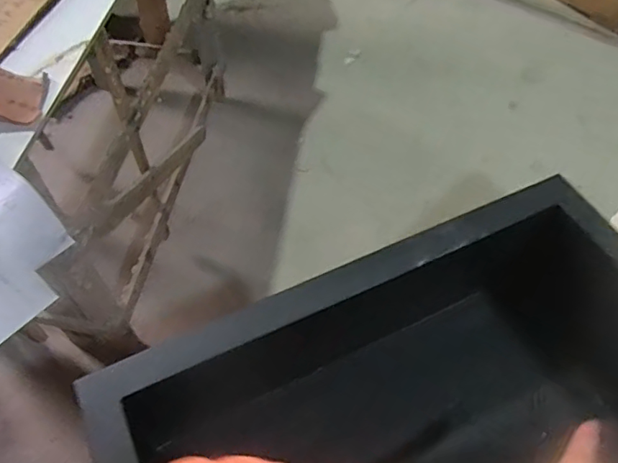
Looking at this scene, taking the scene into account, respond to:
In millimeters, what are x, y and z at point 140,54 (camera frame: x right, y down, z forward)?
(-600, -631, 1855)

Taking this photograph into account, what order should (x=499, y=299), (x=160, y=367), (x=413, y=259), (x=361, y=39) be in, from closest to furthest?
(x=160, y=367) → (x=413, y=259) → (x=499, y=299) → (x=361, y=39)

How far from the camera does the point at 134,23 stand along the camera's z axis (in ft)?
6.138

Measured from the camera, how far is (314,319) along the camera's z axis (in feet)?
1.633

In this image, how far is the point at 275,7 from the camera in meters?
2.149

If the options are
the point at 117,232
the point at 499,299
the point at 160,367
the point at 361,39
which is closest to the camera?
the point at 160,367

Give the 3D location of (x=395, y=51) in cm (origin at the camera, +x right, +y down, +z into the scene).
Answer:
(34.4, -72.4, 214.6)

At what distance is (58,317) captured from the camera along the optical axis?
1.264m

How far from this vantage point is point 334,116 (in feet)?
5.863

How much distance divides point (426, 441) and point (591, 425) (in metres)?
0.185

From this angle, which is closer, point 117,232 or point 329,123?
point 117,232

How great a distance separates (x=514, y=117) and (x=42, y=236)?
1.680 meters

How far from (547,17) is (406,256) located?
7.091ft

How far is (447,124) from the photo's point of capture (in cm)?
184.9

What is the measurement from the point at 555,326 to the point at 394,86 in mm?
1577

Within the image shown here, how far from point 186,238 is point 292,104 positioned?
0.818m

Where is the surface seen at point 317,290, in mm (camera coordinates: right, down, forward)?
(7, 52, 476)

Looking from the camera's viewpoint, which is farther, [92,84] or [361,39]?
[361,39]

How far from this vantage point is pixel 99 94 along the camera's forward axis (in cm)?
195.5

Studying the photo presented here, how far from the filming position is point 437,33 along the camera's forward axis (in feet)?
7.222

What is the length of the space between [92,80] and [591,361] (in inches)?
72.36

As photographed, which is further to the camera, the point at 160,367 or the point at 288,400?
the point at 288,400

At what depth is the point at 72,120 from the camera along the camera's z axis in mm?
1868
